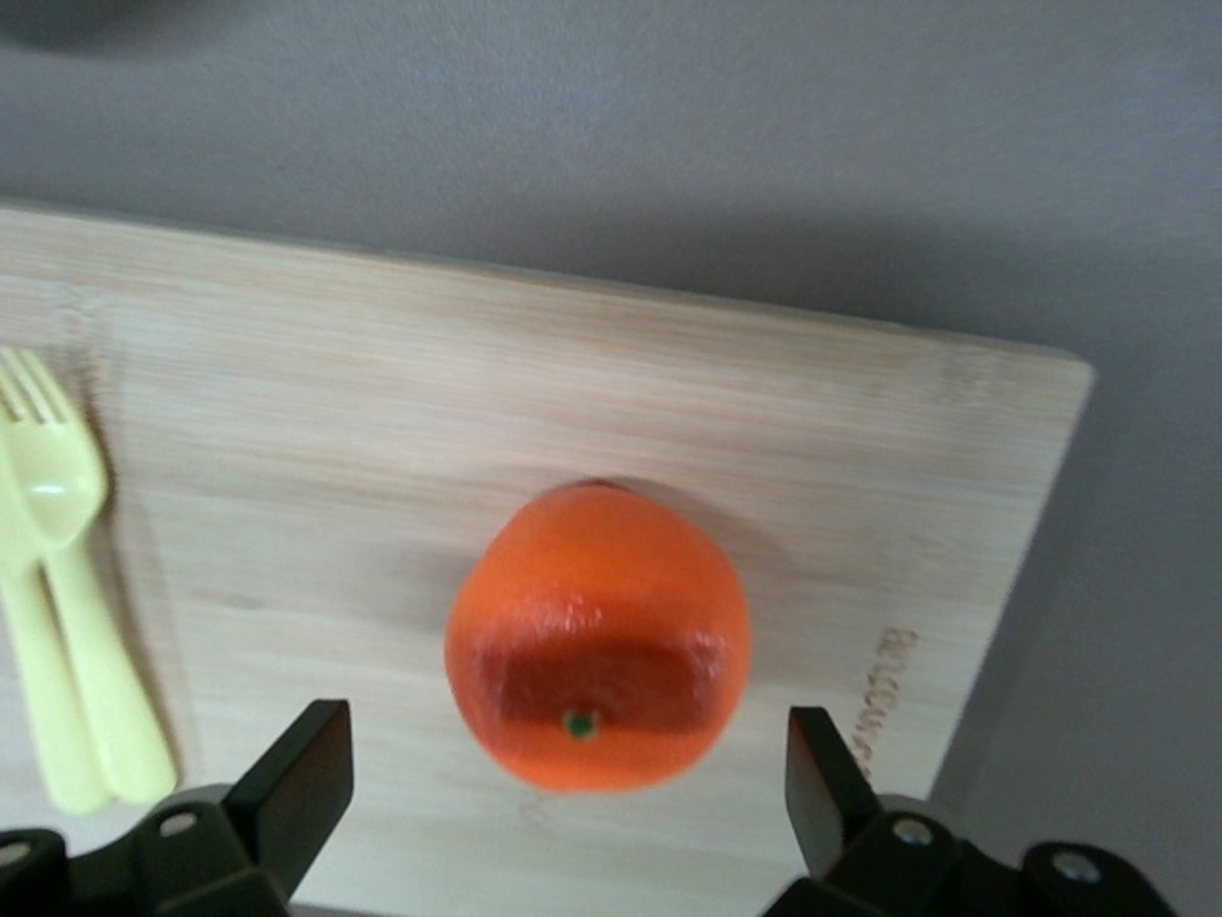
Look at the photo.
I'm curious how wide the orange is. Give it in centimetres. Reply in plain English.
I'd say 7.0 cm.
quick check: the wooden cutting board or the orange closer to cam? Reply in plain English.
The nearer one is the orange.
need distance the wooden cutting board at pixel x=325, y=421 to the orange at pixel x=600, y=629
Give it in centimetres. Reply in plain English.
It's about 9.6 cm.
